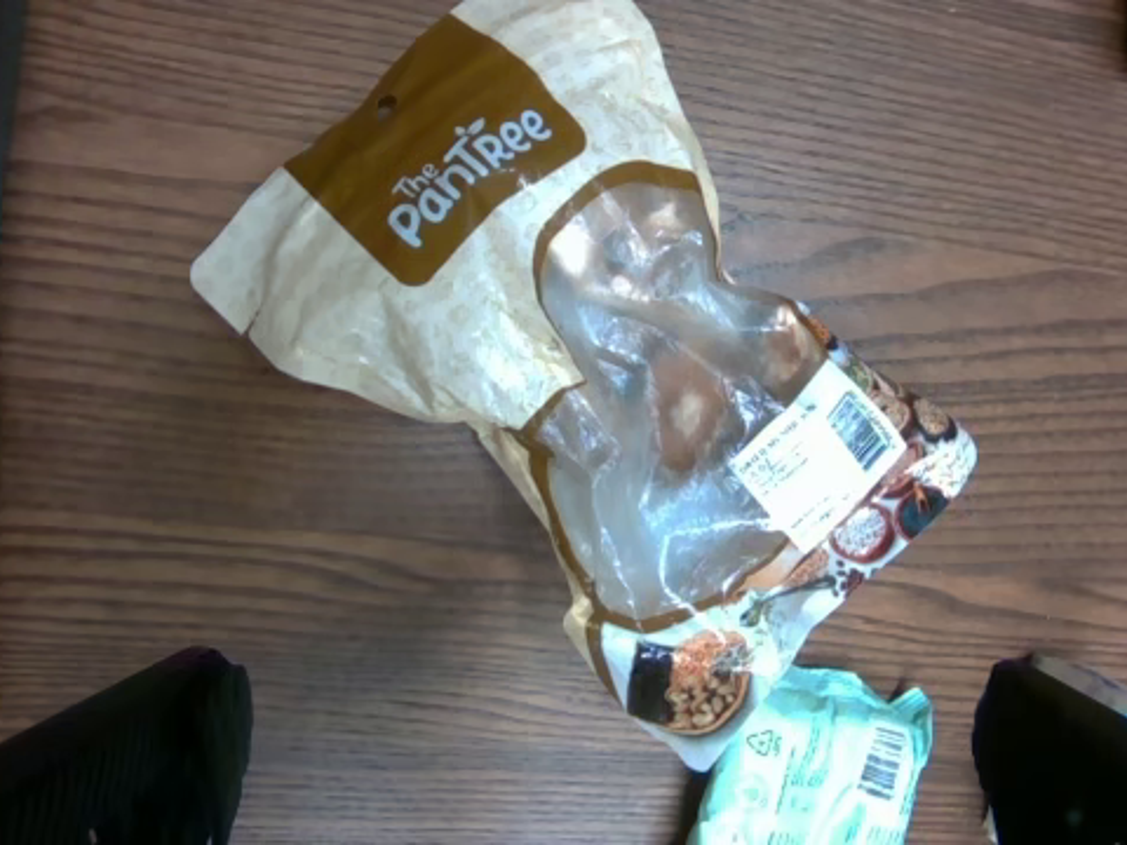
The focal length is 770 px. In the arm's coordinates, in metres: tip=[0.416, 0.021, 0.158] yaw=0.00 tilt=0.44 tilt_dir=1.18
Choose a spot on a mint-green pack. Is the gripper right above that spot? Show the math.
Mint-green pack: pixel (825, 759)
Spot straight below the gripper: (516, 498)
Gap right in the image: about 0.104 m
Gap up in the image: about -0.088 m
Image right, in the arm's axes = (cos(yaw), sin(yaw)) = (cos(0.00), sin(0.00)) = (1.000, 0.000)
Image up, in the arm's axes = (-sin(yaw), cos(yaw)) = (0.000, 1.000)
Move = gap right * image right + gap up * image up = 0.104 * (1.000, 0.000) + (-0.088) * (0.000, 1.000) = (0.104, -0.088) m
Goal = tip + move = (0.416, 0.021) + (0.104, -0.088) = (0.520, -0.067) m
Length of the move = sqrt(0.104^2 + (-0.088)^2) = 0.136 m
Lined up (within 0.02 m)? 0.136 >= 0.02, so no
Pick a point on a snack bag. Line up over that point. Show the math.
Snack bag: pixel (459, 268)
Spot straight below the gripper: (516, 498)
Gap right in the image: about -0.019 m
Gap up in the image: about 0.068 m
Image right, in the arm's axes = (cos(yaw), sin(yaw)) = (cos(0.00), sin(0.00)) = (1.000, 0.000)
Image up, in the arm's axes = (-sin(yaw), cos(yaw)) = (0.000, 1.000)
Move = gap right * image right + gap up * image up = -0.019 * (1.000, 0.000) + 0.068 * (0.000, 1.000) = (-0.019, 0.068) m
Goal = tip + move = (0.416, 0.021) + (-0.019, 0.068) = (0.397, 0.089) m
Length of the move = sqrt((-0.019)^2 + 0.068^2) = 0.071 m
Lined up before moving (within 0.02 m)? 0.071 >= 0.02, so no
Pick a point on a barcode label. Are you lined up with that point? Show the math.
Barcode label: pixel (888, 749)
Spot straight below the gripper: (516, 498)
Gap right in the image: about 0.128 m
Gap up in the image: about -0.087 m
Image right, in the arm's axes = (cos(yaw), sin(yaw)) = (cos(0.00), sin(0.00)) = (1.000, 0.000)
Image up, in the arm's axes = (-sin(yaw), cos(yaw)) = (0.000, 1.000)
Move = gap right * image right + gap up * image up = 0.128 * (1.000, 0.000) + (-0.087) * (0.000, 1.000) = (0.128, -0.087) m
Goal = tip + move = (0.416, 0.021) + (0.128, -0.087) = (0.544, -0.066) m
Length of the move = sqrt(0.128^2 + (-0.087)^2) = 0.155 m
Lined up (within 0.02 m)? 0.155 >= 0.02, so no
